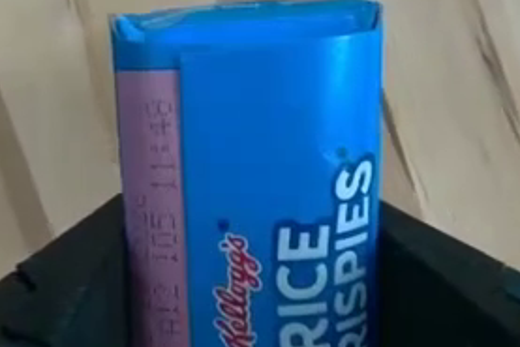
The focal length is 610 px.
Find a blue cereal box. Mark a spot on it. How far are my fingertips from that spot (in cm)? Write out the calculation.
Where the fingertips would meet: at (251, 215), depth ≈ 10.9 cm
Blue cereal box: at (248, 75), depth ≈ 7.4 cm
Ahead = object depth - fingertip depth = 7.4 - 10.9 = -3.5 cm
Right of the fingertips ≈ -0.4 cm
Down from the fingertips ≈ -2.3 cm
Total distance = sqrt(ahead^2 + right^2 + down^2) = sqrt((-3.5)^2 + (-0.4)^2 + (-2.3)^2) = 4.2 cm
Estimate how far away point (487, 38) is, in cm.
20.0
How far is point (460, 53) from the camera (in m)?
0.202
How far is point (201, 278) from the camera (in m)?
0.078
